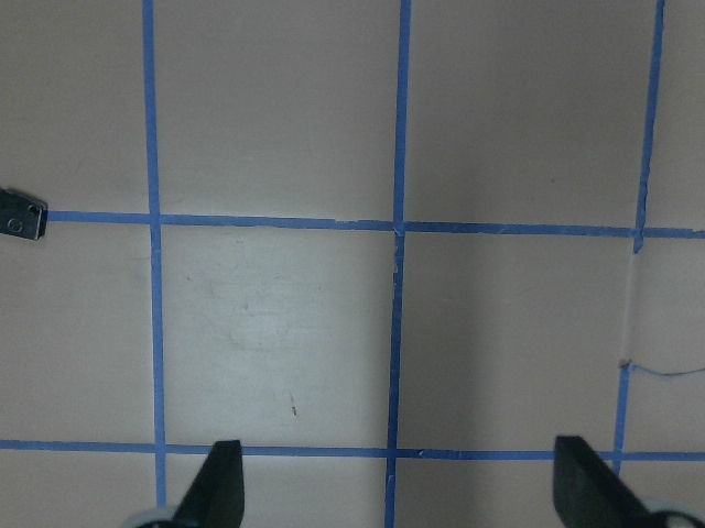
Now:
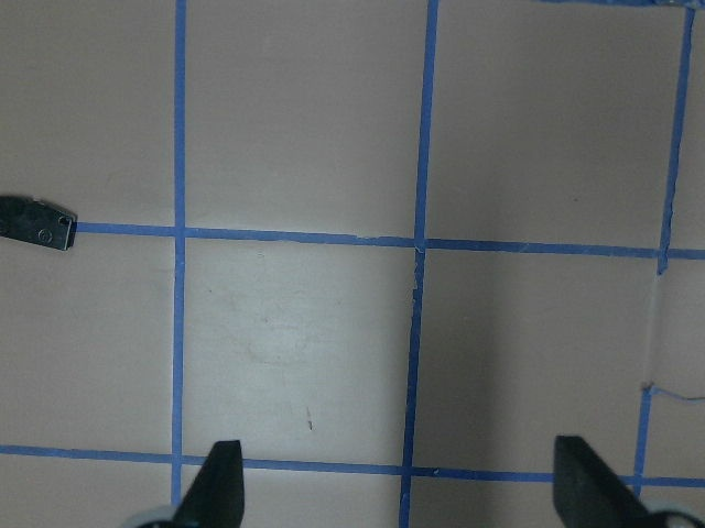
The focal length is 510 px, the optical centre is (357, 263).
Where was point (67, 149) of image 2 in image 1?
[36, 135]
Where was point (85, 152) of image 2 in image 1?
[54, 139]
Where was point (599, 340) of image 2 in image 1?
[578, 319]
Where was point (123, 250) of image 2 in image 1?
[98, 239]
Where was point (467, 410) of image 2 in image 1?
[449, 391]
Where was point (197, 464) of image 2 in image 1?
[182, 454]
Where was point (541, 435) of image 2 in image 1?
[523, 413]
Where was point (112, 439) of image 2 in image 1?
[93, 431]
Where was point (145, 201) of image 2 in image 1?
[119, 189]
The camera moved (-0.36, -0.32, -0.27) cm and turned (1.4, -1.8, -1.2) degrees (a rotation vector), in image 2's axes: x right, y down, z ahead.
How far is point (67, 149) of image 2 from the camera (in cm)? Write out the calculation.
In image 1: (36, 135)
Lens distortion: small
With the camera's turn undone = (36, 135) rotated by (-1.4, 1.8, 1.2) degrees = (62, 144)
Shift in x = 62 − 67 = -5 px, too small to triangulate
Depth ≈ 49.6 cm
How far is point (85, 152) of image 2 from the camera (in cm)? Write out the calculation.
In image 1: (54, 139)
Lens distortion: small
With the camera's turn undone = (54, 139) rotated by (-1.4, 1.8, 1.2) degrees = (79, 148)
Shift in x = 79 − 85 = -6 px, too small to triangulate
Depth ≈ 49.7 cm
